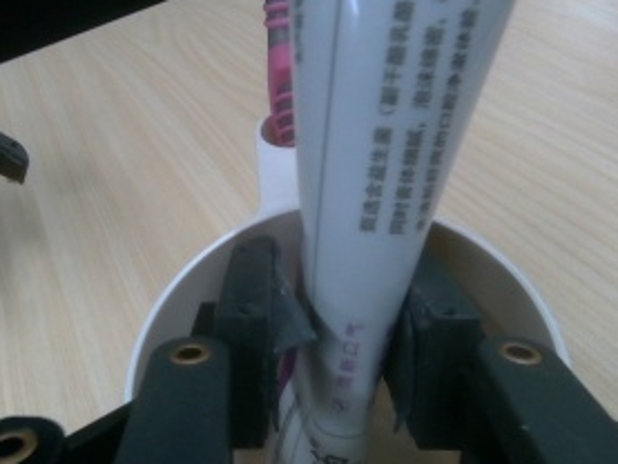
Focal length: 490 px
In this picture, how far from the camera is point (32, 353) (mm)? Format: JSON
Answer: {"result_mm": 208}
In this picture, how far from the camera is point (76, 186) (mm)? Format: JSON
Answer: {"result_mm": 285}
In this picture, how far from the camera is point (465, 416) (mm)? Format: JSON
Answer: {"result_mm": 73}
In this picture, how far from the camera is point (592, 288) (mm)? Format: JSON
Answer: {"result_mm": 201}
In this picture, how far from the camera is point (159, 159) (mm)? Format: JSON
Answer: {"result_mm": 293}
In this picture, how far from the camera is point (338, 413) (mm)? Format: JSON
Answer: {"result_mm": 87}
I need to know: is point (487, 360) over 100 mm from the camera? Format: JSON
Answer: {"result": false}
